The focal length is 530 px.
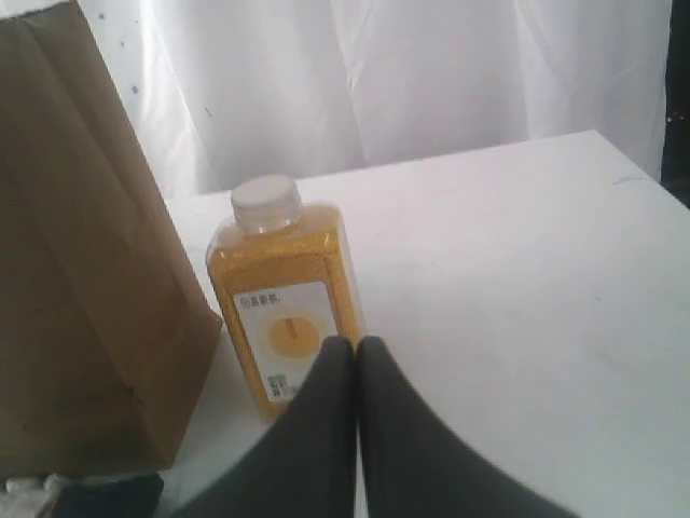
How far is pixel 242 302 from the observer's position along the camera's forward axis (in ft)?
1.10

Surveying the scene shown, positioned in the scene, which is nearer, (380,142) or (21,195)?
(21,195)

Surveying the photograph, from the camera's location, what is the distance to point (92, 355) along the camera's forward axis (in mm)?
330

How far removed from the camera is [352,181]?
71.2 centimetres

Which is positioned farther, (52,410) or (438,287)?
(438,287)

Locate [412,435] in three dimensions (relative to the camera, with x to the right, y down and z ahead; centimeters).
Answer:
(1.1, 3.1, 8.2)

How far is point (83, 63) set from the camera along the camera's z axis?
1.057ft

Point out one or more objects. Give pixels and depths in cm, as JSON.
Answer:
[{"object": "orange juice bottle", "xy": [281, 286], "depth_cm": 32.9}]

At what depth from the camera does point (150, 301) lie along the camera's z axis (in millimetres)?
381

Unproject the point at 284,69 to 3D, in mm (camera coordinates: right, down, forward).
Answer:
(-89, -246, 790)

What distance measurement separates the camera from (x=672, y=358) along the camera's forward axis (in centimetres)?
35.6

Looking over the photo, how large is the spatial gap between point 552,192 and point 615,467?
351 millimetres

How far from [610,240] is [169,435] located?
1.332 ft

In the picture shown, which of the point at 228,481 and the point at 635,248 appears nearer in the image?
the point at 228,481

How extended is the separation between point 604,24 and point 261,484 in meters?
0.84

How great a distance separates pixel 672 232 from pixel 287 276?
36.7 cm

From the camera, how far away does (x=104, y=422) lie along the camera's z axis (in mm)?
353

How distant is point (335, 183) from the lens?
0.72 metres
